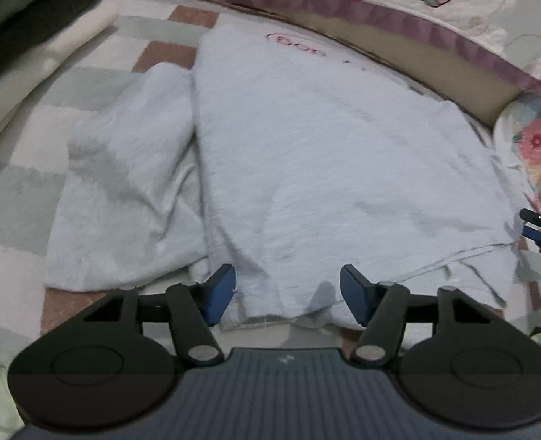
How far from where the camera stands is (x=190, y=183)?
0.208 m

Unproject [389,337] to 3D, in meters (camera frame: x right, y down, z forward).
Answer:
(0.032, 0.032, 0.068)

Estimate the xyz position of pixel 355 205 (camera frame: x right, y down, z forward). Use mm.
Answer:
(73, -13, 241)

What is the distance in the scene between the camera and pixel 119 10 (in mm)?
281

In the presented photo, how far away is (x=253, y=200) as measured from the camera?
0.687 ft

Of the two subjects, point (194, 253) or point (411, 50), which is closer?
point (194, 253)

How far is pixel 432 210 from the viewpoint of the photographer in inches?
11.01

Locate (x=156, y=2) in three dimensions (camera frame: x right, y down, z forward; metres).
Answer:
(-0.180, -0.326, 0.316)

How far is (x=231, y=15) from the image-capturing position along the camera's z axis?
355 mm

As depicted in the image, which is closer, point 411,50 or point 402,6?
point 402,6

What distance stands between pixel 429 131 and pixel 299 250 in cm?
32.0

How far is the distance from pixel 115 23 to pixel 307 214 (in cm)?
34.0

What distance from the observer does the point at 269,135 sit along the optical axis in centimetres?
24.2

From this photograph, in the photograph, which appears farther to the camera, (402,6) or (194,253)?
(402,6)

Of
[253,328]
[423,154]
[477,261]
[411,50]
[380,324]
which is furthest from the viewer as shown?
[411,50]

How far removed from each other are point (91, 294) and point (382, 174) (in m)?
0.273

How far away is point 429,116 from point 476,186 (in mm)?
146

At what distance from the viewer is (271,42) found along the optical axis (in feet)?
1.100

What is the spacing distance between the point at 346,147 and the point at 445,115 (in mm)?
339

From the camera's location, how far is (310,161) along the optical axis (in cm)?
24.5

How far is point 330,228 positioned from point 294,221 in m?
0.031

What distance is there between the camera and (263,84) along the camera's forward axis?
26.9cm

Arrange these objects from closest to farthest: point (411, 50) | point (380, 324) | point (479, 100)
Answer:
1. point (380, 324)
2. point (411, 50)
3. point (479, 100)
